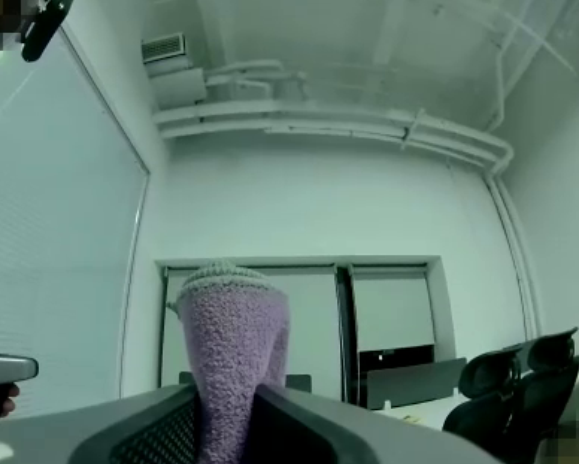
Prompt: The surface at (112, 339) further away than the surface at (282, 211)?
[A] Yes
[B] No
Response: B

Prompt: Checking: how far is the surface at (354, 143) from my camera right now?
[A] 10 feet
[B] 7 feet
[C] 5 feet
[D] 15 feet
Response: B

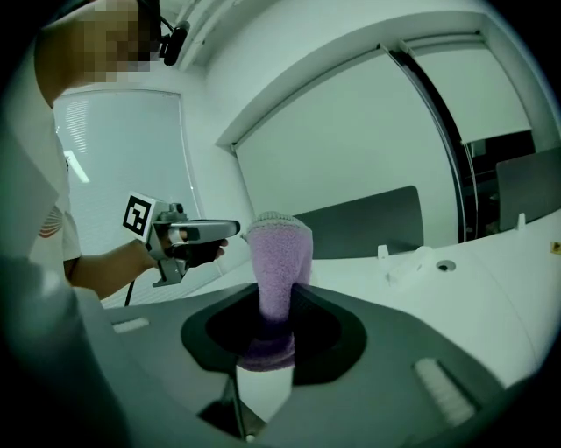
Prompt: The surface at (273, 233) further away than the surface at (155, 182)?
[A] No
[B] Yes
Response: A

Prompt: Checking: how far is the surface at (191, 129) from my camera right now?
[A] 3 feet
[B] 1 foot
[C] 6 feet
Response: A

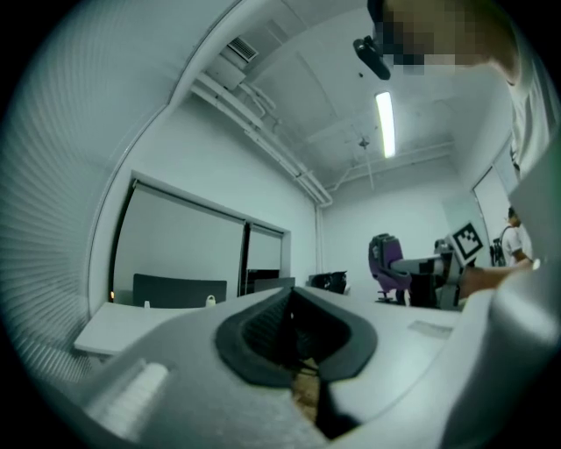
Prompt: The surface at (297, 241) further away than the surface at (391, 260)?
[A] No
[B] Yes
Response: B

Prompt: Checking: how far is the surface at (367, 226) from my camera right now?
[A] 9 feet
[B] 5 feet
Response: A

